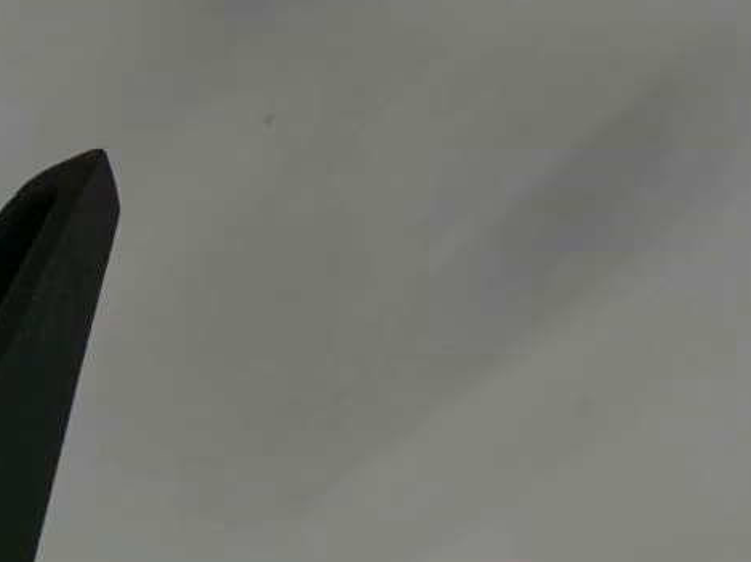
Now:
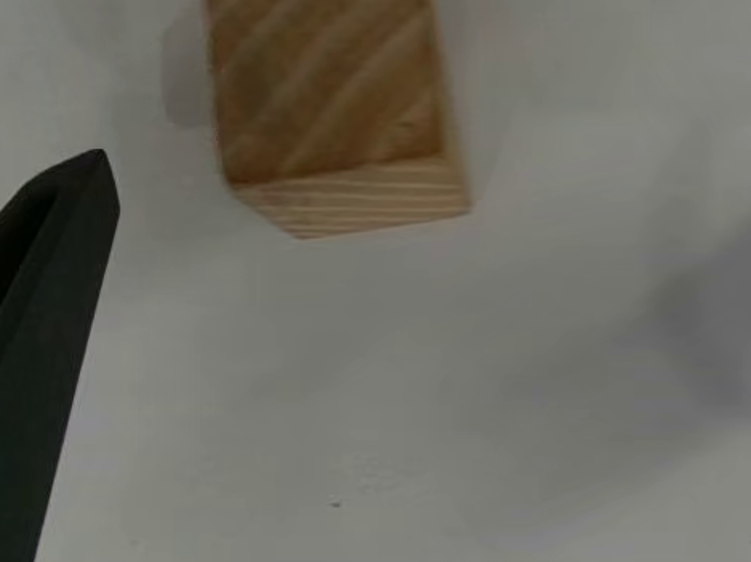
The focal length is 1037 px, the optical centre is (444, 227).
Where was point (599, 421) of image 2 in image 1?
out of view
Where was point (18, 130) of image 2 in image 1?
out of view
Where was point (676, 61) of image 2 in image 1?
out of view
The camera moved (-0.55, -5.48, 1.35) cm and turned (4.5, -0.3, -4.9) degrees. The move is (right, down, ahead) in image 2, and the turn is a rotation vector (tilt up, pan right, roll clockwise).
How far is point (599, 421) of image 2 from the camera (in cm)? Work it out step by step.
Match in image 1: out of view, so can't triangulate
Depth by eye ≈ 16.5 cm
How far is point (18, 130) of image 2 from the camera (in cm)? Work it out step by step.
Match in image 1: out of view, so can't triangulate
Depth by eye ≈ 13.6 cm
